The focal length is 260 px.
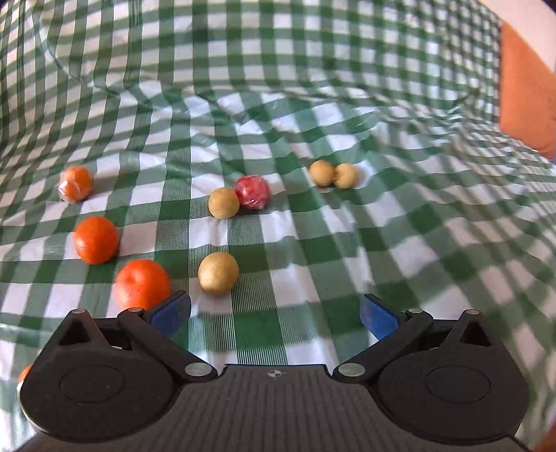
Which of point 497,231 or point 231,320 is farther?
point 497,231

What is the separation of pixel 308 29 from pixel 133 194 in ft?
1.408

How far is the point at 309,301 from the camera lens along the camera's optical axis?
0.161m

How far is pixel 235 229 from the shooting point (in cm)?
20.3

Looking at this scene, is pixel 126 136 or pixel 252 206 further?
pixel 126 136

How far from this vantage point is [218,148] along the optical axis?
0.277m

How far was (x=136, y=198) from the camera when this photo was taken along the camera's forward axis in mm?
219

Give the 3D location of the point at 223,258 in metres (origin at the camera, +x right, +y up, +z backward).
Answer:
(-0.033, -0.016, -0.159)

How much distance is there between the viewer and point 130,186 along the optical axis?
9.01 inches

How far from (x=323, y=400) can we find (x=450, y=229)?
0.642 feet

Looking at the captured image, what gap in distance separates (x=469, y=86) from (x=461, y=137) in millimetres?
317

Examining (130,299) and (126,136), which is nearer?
(130,299)

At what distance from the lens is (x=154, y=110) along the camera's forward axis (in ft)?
1.066

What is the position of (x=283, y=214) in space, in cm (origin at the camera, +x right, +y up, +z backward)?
(0.6, 1.6, -21.8)

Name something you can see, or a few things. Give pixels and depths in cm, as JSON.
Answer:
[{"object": "green checked cloth", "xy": [313, 243], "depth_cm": 19.7}, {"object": "tan fruit", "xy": [224, 202], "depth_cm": 20.1}, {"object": "red fruit", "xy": [252, 192], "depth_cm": 20.9}]

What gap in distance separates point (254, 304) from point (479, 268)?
16.9 cm

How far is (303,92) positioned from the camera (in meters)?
0.384

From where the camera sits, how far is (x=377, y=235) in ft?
0.670
